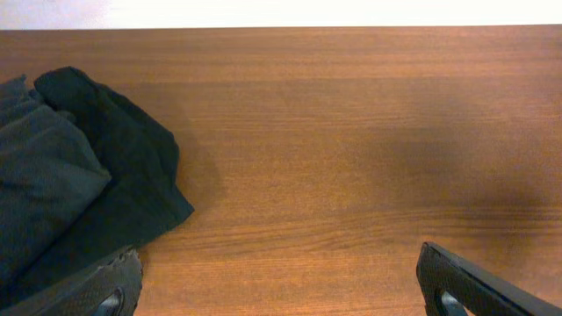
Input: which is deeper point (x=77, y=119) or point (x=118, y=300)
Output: point (x=77, y=119)
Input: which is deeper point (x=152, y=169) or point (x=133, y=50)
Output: point (x=133, y=50)
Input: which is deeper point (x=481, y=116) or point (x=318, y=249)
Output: point (x=481, y=116)
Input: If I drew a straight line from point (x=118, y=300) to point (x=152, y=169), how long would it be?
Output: roughly 234 mm
